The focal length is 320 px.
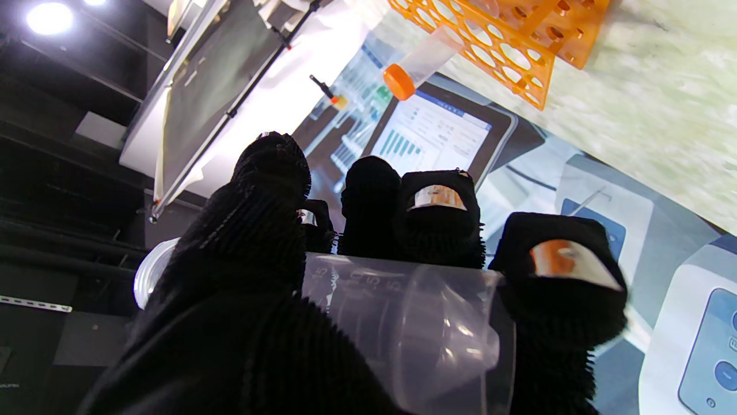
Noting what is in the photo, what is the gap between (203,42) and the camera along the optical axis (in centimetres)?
231.0

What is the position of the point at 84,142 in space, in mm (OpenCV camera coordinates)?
(-2778, -631, 3071)

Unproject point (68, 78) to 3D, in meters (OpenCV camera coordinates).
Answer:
(-3.023, -1.307, 3.149)

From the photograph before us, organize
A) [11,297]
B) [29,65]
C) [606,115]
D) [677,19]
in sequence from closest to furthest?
[677,19], [606,115], [11,297], [29,65]

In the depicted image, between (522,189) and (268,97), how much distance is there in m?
1.120

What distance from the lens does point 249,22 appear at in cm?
177.8

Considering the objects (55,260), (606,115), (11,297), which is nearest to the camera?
(606,115)

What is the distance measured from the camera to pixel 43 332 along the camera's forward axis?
82.62 inches

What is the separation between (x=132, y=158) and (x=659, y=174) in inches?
157.64

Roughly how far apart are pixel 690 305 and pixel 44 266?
3427mm

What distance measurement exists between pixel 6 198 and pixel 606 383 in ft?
14.045

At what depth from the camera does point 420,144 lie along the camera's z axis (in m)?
0.824

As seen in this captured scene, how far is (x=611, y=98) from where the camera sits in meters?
0.289

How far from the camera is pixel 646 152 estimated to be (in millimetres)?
319

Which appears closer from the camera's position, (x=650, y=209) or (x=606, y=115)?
(x=606, y=115)

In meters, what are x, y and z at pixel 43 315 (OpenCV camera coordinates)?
(-2.244, 0.759, 2.153)

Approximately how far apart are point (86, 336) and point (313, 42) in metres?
2.635

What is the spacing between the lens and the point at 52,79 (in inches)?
122.73

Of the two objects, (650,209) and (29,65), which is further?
(29,65)

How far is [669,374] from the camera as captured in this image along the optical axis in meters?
0.417

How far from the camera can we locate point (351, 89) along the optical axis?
1.025 m

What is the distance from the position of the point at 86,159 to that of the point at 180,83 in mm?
1620

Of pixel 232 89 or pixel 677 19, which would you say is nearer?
pixel 677 19
